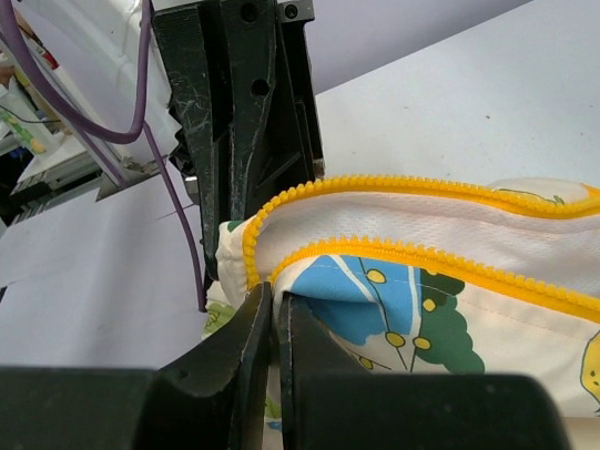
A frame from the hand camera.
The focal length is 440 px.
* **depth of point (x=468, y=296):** 0.135 metres
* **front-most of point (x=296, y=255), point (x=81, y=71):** point (x=296, y=255)
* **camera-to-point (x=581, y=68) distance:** 0.516 metres
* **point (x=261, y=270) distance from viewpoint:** 0.151 metres
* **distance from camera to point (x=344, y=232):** 0.142 metres
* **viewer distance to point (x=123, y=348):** 0.482 metres
